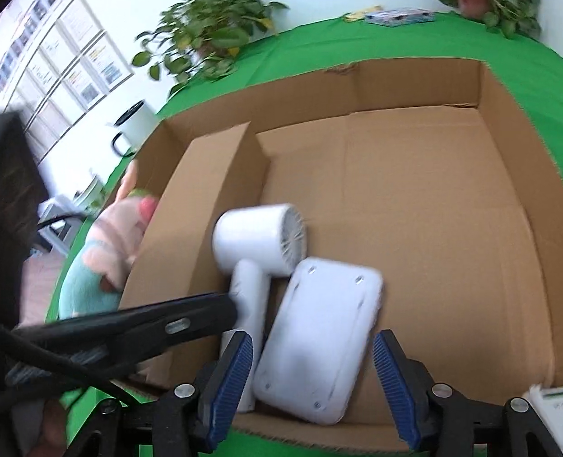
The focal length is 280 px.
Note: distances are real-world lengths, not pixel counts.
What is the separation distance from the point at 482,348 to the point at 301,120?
0.323 meters

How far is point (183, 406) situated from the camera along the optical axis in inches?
2.66

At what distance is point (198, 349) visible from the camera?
17.5cm

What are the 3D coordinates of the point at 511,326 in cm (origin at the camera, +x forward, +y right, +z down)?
(14.0, 16.5, 6.6)

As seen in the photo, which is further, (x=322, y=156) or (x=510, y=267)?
(x=322, y=156)

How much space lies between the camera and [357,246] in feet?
0.734

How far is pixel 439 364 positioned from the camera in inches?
5.80

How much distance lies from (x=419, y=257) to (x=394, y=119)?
0.183 metres

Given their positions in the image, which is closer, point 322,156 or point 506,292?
point 506,292

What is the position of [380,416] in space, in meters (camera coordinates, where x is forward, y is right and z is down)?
(0.139, 0.061, 0.119)

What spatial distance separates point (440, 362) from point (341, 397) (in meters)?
0.074

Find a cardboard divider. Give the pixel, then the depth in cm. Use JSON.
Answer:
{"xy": [194, 203], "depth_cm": 22.9}

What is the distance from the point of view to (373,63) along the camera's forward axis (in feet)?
0.873

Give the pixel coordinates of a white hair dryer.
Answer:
(258, 239)

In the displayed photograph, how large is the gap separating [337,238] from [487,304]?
0.446 ft

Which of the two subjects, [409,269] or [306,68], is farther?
[306,68]

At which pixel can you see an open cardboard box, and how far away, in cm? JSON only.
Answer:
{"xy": [510, 231], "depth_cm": 17.7}

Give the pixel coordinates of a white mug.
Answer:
[135, 126]

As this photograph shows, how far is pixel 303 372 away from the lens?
0.502 feet

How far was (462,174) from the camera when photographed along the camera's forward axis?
0.225 metres

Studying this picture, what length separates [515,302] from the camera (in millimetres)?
148
